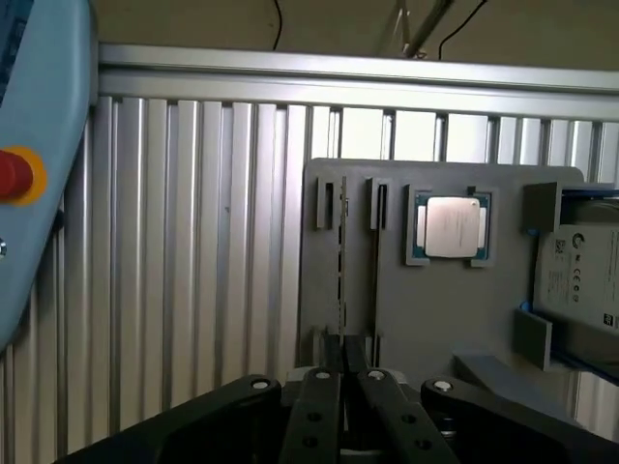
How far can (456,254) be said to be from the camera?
10.50 inches

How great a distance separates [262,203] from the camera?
283 mm

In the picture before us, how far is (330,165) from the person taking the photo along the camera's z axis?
0.28 meters

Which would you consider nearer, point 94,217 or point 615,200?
point 615,200

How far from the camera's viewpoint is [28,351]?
0.929ft

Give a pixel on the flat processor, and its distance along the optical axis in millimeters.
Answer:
[454, 227], 265 millimeters

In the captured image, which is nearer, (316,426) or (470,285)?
(316,426)

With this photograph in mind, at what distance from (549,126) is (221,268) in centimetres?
27.0

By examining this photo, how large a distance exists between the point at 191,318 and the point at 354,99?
204 millimetres

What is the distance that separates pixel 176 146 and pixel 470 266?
0.23 metres

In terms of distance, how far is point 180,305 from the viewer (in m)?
0.29

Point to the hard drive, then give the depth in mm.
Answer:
[584, 280], 230 mm

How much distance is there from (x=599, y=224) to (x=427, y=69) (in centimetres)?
15.4

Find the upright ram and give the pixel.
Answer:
(340,253)

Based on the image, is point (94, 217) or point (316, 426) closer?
point (316, 426)

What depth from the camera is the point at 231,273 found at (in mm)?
286

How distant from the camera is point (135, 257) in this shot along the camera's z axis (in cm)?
28.3

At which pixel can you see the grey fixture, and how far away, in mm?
(406, 308), 282 mm

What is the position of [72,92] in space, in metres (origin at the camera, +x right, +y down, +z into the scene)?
(-0.146, -0.089, 0.232)

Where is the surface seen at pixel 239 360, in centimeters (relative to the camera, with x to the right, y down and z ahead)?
(-5.3, 9.4, 29.0)

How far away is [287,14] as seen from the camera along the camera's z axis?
1.06 m
